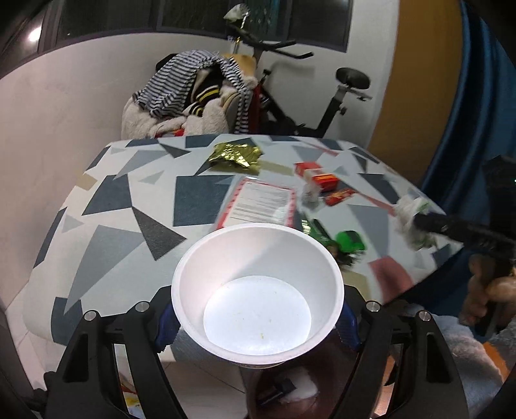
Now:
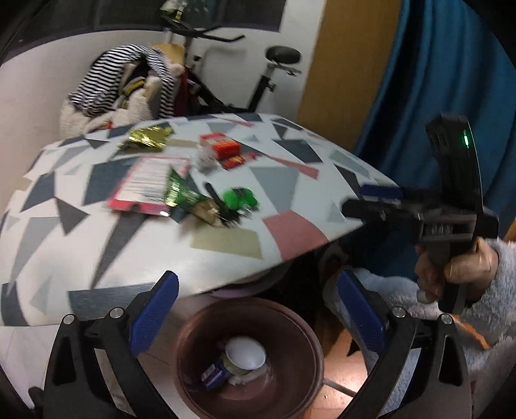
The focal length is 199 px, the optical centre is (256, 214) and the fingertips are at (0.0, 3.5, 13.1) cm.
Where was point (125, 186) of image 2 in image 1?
[233, 213]
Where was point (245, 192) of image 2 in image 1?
[356, 236]
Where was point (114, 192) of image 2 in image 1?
[220, 219]
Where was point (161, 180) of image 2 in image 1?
[272, 212]
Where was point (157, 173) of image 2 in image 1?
[265, 202]
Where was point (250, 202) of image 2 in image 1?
[360, 247]
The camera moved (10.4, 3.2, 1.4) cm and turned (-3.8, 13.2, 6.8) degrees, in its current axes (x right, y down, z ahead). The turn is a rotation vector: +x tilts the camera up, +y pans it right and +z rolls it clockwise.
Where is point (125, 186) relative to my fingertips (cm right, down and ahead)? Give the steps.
In image 1: (233, 213)
Lens distortion: too large to triangulate
Estimated depth: about 26.4 cm
Right of the camera: about -20.7 cm
Down from the camera: about -4.5 cm
From the fingertips = (right, down, depth) - fingertips = (-20.7, -4.5, 26.4) - (0.0, 3.5, 13.1) = (-20.7, -8.0, 13.3) cm
Is that point where the fingertips would close? no
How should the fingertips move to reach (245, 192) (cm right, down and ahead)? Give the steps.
In image 1: (356, 236)
Lens distortion: too large to triangulate
Estimated depth: about 28.2 cm
Right of the camera = (x - centre x) * depth / focal length = (245 - 256) * 28.2 / 199 = -1.6 cm
Down from the camera = (y - centre y) * depth / focal length = (192 - 214) * 28.2 / 199 = -3.1 cm
From the fingertips = (right, down, depth) - fingertips = (-1.6, -3.1, 28.2) - (0.0, 3.5, 13.1) = (-1.6, -6.6, 15.1) cm
Is that point where the fingertips would close? no
